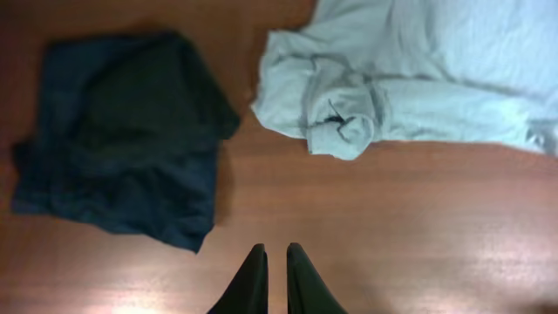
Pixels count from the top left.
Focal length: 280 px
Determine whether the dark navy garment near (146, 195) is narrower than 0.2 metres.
no
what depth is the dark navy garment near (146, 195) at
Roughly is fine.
around 0.41 metres
